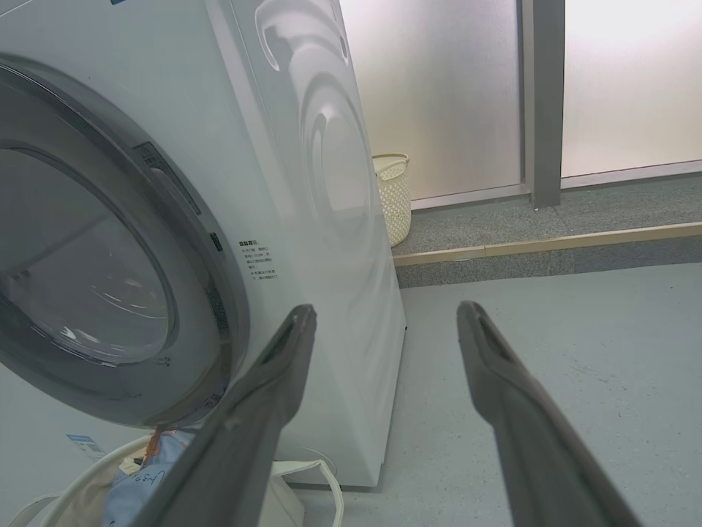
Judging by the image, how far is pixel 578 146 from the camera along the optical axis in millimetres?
1171

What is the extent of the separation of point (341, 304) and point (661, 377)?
2.193ft

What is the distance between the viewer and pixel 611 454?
556 millimetres

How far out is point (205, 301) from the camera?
40.9 cm

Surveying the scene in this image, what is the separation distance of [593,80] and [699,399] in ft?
3.173

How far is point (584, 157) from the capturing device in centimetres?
118.6

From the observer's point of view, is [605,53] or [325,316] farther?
[605,53]

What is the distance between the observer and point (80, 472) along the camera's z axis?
2.703 feet

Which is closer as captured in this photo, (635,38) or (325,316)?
(325,316)

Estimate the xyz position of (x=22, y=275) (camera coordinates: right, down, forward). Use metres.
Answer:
(-0.479, 0.018, 0.555)

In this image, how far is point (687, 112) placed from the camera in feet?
3.408

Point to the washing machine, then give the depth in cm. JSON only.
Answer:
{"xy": [330, 182], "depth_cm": 52.6}

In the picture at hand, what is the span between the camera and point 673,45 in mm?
962

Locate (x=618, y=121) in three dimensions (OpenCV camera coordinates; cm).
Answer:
(88.6, -47.2, 110.4)

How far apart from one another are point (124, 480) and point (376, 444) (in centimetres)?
36.5

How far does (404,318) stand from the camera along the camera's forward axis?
96.7 cm

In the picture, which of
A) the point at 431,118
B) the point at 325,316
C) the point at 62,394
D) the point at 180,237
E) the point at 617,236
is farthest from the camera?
the point at 431,118

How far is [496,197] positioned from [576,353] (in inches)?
26.38
